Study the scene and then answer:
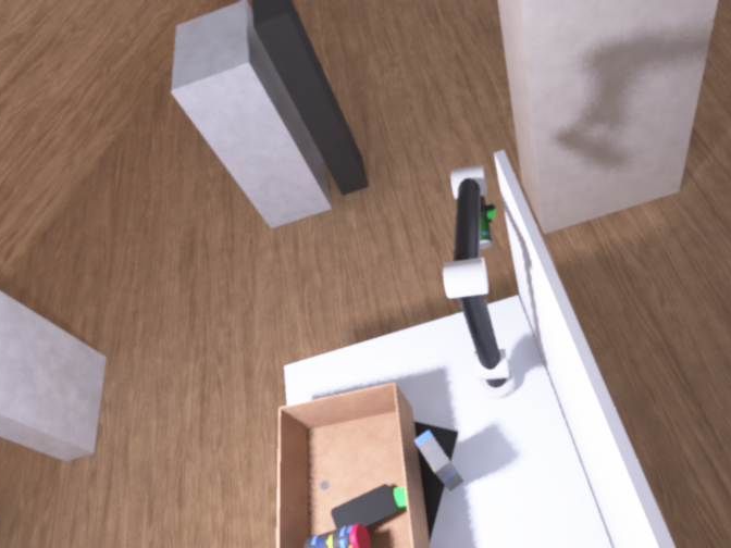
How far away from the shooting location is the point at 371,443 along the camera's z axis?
1.493m

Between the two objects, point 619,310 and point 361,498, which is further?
point 619,310

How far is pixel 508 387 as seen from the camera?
4.667 ft

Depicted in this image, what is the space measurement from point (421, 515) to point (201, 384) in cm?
154.3

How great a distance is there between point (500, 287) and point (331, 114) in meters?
1.055

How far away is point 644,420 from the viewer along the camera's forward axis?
6.334ft

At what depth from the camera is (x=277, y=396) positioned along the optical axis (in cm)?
244.2

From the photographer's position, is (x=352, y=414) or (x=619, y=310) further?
(x=619, y=310)

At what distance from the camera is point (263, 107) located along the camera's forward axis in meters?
2.397

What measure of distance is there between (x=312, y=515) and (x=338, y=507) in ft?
0.347

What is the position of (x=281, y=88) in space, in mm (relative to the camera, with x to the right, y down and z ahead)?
(-379, -840, 2644)

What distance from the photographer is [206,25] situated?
2.487m

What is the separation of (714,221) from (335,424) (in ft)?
5.740

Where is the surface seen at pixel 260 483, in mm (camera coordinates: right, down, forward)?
(-403, 809, 2256)

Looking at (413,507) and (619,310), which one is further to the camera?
(619,310)

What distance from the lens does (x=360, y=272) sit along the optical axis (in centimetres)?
266.0

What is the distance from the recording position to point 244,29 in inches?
93.50
